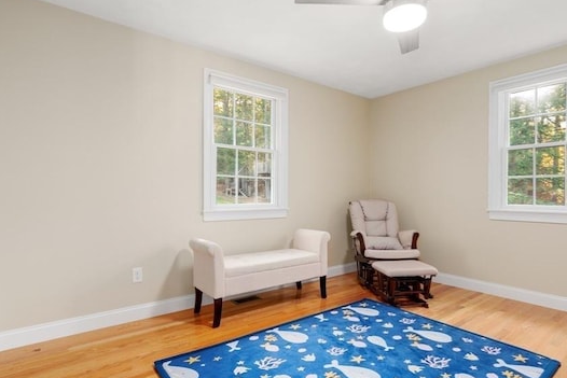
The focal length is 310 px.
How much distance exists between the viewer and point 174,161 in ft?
10.1

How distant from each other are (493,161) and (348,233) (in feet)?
6.57

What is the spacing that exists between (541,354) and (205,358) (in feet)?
7.64

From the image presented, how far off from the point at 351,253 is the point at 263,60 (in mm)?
2859

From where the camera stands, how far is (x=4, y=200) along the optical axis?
7.59 feet

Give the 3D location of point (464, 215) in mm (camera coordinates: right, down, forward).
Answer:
(2216, 335, 3784)

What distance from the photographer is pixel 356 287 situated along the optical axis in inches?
149

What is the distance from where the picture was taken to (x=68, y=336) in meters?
2.46

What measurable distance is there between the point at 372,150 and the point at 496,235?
81.3 inches

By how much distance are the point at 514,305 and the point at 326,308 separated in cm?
195

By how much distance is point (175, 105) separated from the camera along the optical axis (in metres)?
3.10

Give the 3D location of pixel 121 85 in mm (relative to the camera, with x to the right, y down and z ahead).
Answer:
(-1411, -896, 2821)

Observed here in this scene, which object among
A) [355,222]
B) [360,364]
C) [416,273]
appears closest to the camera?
[360,364]

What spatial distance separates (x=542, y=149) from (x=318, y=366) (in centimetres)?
325

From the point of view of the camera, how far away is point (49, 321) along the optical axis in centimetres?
242

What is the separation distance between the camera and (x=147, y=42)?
296 cm

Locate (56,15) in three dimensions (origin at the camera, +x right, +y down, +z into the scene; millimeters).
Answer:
(-1762, -1344, 2555)

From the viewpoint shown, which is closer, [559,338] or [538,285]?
[559,338]

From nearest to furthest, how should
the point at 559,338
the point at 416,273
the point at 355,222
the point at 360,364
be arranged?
1. the point at 360,364
2. the point at 559,338
3. the point at 416,273
4. the point at 355,222

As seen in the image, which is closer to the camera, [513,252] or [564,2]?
[564,2]

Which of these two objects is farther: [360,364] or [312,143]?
[312,143]

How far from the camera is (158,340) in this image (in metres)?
2.38

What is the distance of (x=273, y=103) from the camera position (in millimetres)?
3886
